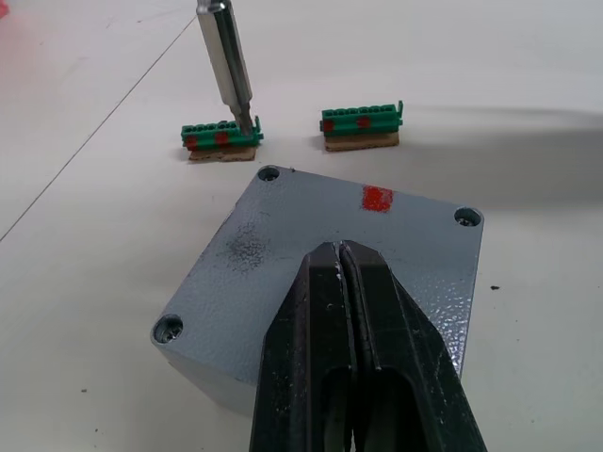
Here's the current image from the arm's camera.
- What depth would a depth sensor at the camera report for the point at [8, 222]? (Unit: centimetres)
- 21.5 cm
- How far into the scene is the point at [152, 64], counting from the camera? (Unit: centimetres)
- 32.2 cm
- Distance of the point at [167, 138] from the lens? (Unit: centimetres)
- 25.0 cm
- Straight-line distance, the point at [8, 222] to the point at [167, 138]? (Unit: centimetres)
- 10.6 cm
